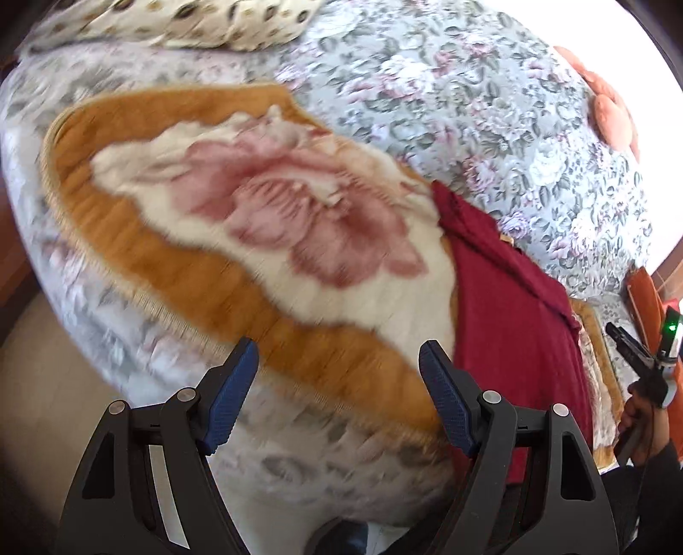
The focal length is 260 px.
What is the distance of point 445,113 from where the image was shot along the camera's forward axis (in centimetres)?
43.8

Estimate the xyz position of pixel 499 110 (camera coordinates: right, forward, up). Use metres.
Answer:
(0.362, 0.416, 0.378)

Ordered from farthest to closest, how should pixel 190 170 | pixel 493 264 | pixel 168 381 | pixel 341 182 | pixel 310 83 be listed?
1. pixel 310 83
2. pixel 493 264
3. pixel 341 182
4. pixel 190 170
5. pixel 168 381

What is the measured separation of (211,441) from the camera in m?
0.060

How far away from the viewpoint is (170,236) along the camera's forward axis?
153mm

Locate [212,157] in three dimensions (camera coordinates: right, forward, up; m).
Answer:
(-0.128, 0.226, 0.124)

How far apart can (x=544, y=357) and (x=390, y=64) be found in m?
0.599

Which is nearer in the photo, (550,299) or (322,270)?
(322,270)

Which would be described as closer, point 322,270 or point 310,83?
point 322,270

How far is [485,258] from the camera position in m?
0.338

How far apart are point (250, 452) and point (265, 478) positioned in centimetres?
2.6

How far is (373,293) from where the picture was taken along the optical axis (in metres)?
0.198

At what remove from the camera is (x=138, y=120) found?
7.15 inches

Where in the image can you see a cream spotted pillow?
[192,21]

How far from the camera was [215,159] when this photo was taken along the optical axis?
0.226 meters

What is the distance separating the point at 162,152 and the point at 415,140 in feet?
1.488

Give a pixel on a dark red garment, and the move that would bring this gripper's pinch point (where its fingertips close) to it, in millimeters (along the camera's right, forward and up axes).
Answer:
(512, 308), offset (224, 153, -3)

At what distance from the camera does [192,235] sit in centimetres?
16.2

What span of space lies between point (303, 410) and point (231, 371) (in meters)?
0.092
